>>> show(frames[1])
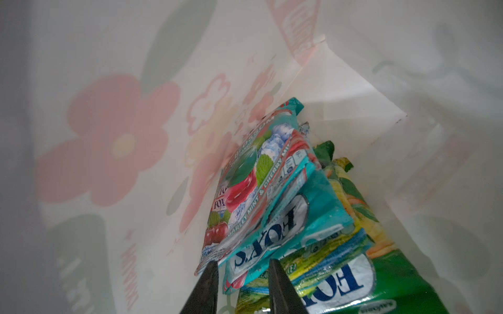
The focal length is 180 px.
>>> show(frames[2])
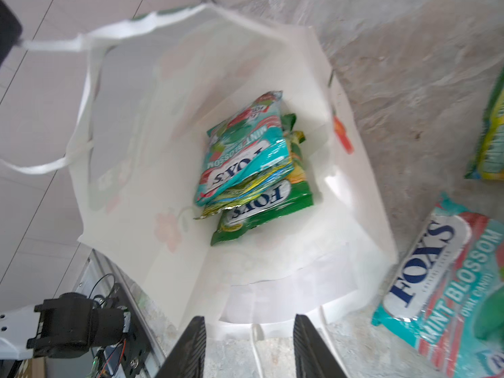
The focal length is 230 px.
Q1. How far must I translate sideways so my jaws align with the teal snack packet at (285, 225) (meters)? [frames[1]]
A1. Right: 0.031 meters.

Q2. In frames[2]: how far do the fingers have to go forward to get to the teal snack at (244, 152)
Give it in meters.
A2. 0.206 meters.

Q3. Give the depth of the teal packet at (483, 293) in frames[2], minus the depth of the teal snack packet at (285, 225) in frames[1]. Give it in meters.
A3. 0.048 meters.

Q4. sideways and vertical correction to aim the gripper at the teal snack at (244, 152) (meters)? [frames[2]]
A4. Left: 0.002 meters, up: 0.011 meters.

